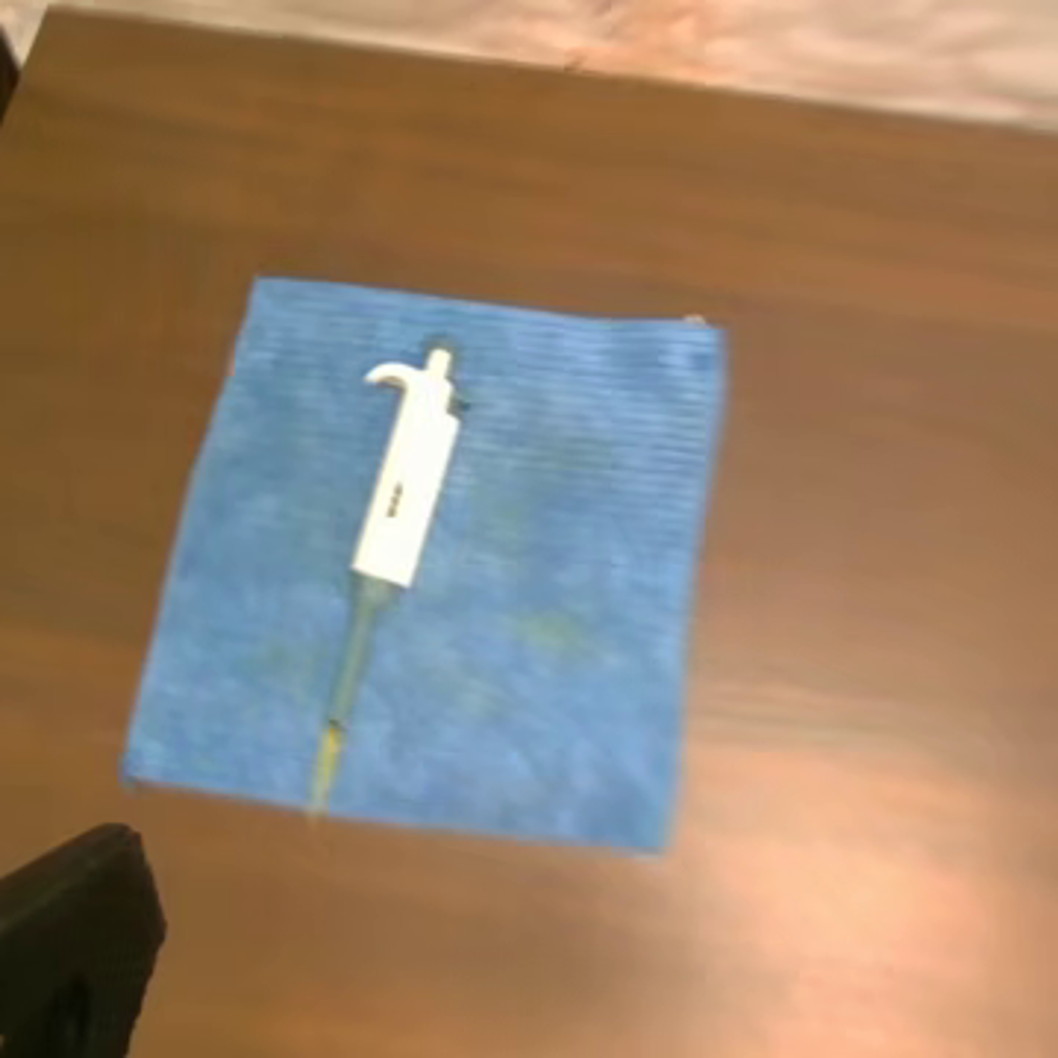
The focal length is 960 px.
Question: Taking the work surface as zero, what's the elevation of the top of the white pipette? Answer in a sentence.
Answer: It reaches 2.4 cm.

